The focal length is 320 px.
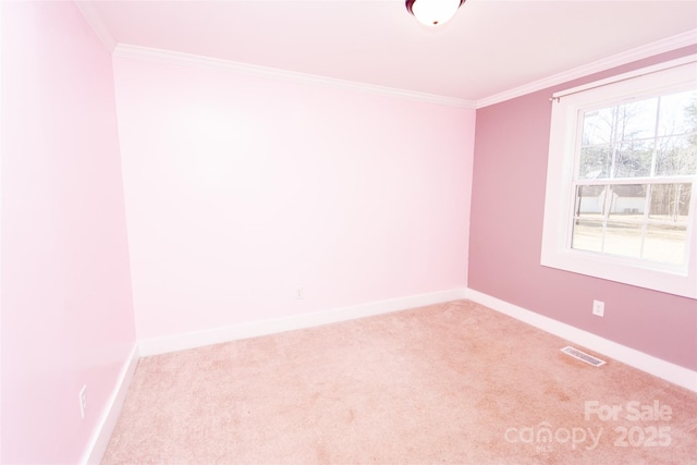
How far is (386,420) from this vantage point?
73.1 inches

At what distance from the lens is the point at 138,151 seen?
7.89ft

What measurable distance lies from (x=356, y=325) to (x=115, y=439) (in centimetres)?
202

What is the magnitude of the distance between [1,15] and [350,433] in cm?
227

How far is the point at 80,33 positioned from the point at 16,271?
57.7 inches

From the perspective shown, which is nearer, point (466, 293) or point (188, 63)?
point (188, 63)

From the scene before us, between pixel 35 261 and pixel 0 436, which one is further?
pixel 35 261

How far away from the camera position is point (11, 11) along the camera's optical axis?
110cm

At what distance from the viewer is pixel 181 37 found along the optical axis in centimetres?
217

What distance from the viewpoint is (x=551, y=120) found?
2924mm

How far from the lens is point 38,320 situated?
116cm

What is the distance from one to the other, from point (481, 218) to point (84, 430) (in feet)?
12.4

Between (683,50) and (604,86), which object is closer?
(683,50)

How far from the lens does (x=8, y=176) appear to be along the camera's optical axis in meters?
1.04

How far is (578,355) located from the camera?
259 centimetres

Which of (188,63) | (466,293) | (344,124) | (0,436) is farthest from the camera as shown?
(466,293)

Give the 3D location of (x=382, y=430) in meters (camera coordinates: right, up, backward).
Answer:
(0.19, -1.12, -1.78)

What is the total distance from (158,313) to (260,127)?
5.81ft

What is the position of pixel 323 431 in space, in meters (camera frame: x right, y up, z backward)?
(-0.14, -1.12, -1.77)

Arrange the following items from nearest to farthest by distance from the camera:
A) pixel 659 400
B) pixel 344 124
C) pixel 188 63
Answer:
1. pixel 659 400
2. pixel 188 63
3. pixel 344 124

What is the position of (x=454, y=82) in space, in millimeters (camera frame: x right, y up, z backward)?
(1018, 1441, -3023)

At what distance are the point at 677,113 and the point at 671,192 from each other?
56 cm

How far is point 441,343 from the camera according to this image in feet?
9.21
